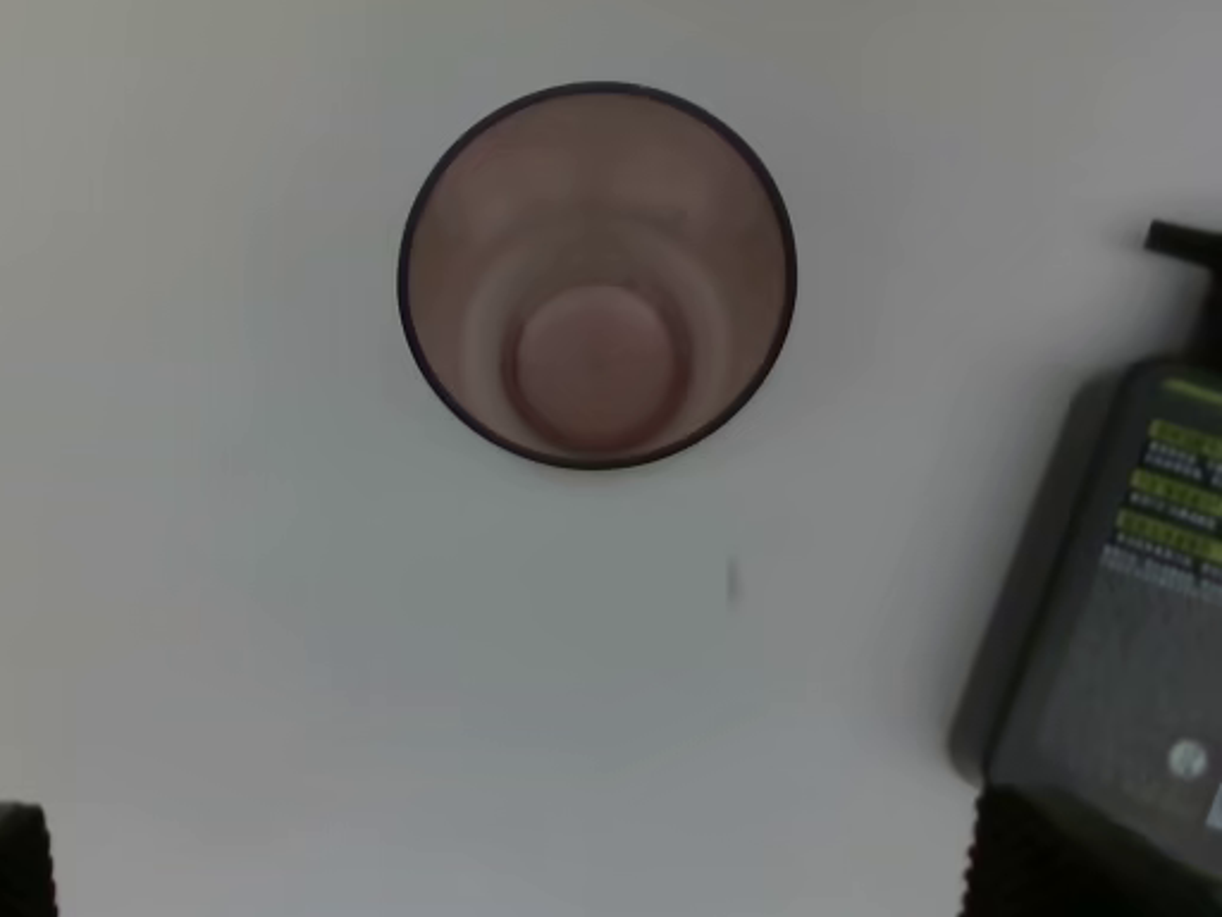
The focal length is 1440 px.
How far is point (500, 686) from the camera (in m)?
0.349
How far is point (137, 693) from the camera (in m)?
0.356
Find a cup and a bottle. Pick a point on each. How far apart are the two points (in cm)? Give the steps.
Cup: pixel (600, 273), depth: about 35.2 cm
Bottle: pixel (1127, 598), depth: about 30.2 cm
Offset across the image: about 12.9 cm
Depth offset = 35.2 - 30.2 = 5.0 cm
Total distance = sqrt(offset across the image^2 + depth offset^2) = sqrt(12.9^2 + 5.0^2) = 13.8 cm
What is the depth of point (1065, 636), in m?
0.304
